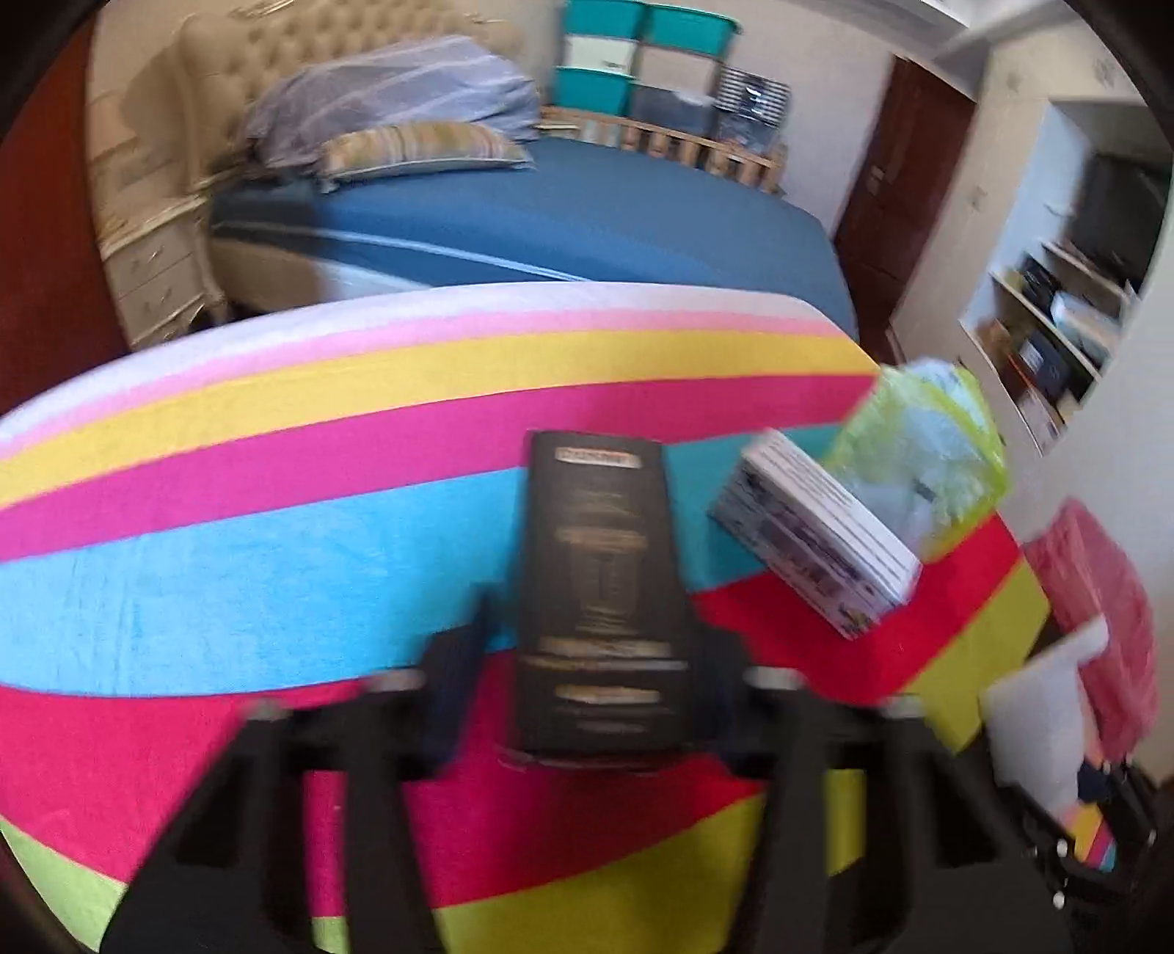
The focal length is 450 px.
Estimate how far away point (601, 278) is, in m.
0.701
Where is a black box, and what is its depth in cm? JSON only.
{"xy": [599, 580], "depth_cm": 9.6}
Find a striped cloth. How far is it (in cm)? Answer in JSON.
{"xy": [221, 544], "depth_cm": 12.1}
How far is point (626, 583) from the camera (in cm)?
9.7
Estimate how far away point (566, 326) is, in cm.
23.8
